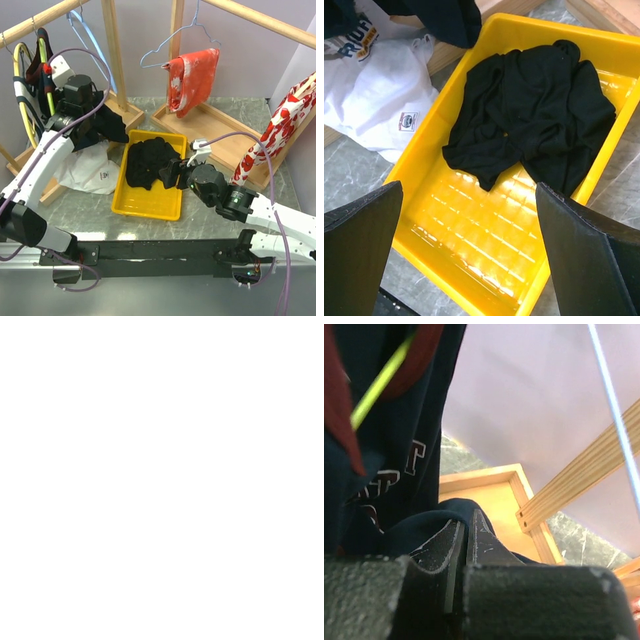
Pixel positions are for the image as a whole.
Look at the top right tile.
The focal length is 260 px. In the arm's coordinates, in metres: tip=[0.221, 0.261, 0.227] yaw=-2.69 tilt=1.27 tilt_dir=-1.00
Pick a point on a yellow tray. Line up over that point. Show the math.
Yellow tray: at (478, 253)
Going straight down, the gripper lands at: (536, 227)
Offset right in the picture ≈ -0.079 m
Offset up in the picture ≈ -0.033 m
Picture right, in the arm's axes = (cos(yaw), sin(yaw)) = (cos(-2.69), sin(-2.69)) = (-0.900, -0.436)
Picture up, in the arm's axes = (-sin(yaw), cos(yaw)) = (0.436, -0.900)
Move = offset right * picture right + offset up * picture up = -0.079 * (-0.900, -0.436) + (-0.033) * (0.436, -0.900) = (0.057, 0.064) m
Target = tip + move = (0.221, 0.261) + (0.057, 0.064) = (0.278, 0.325) m
Distance to move = sqrt(0.057^2 + 0.064^2) = 0.086 m
Lined up before the move (within 0.02 m)? 0.086 >= 0.02, so no
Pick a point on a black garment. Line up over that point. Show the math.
Black garment: at (536, 118)
Going straight down, the gripper lands at: (536, 227)
Offset right in the picture ≈ 0.020 m
Offset up in the picture ≈ 0.133 m
Picture right, in the arm's axes = (cos(yaw), sin(yaw)) = (cos(-2.69), sin(-2.69)) = (-0.900, -0.436)
Picture up, in the arm's axes = (-sin(yaw), cos(yaw)) = (0.436, -0.900)
Move = offset right * picture right + offset up * picture up = 0.020 * (-0.900, -0.436) + 0.133 * (0.436, -0.900) = (0.040, -0.128) m
Target = tip + move = (0.221, 0.261) + (0.040, -0.128) = (0.261, 0.133) m
Distance to move = sqrt(0.040^2 + (-0.128)^2) = 0.134 m
Lined up before the move (within 0.02 m)? 0.134 >= 0.02, so no
